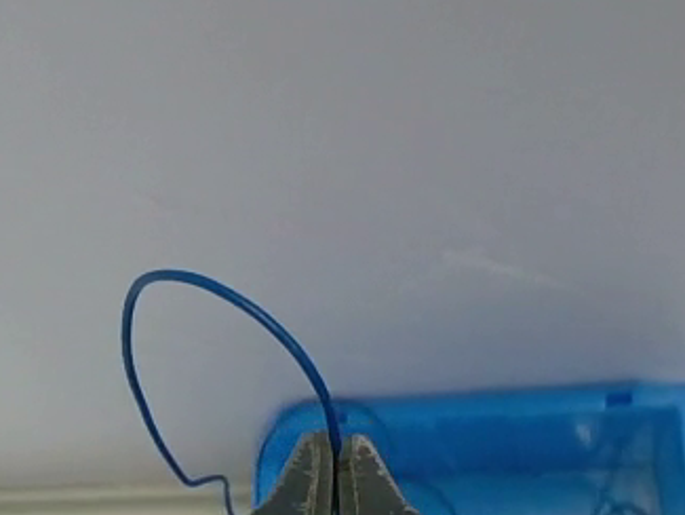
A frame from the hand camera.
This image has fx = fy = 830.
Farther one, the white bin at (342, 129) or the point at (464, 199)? I'd need a view that shows the white bin, and this one doesn't.
Tell me the distance between the camera and the blue bin at (504, 421). In inches, please. Roughly is fine. 15 inches
In terms of depth, which comes first from the camera: the point at (253, 140) or the point at (605, 271)? The point at (253, 140)
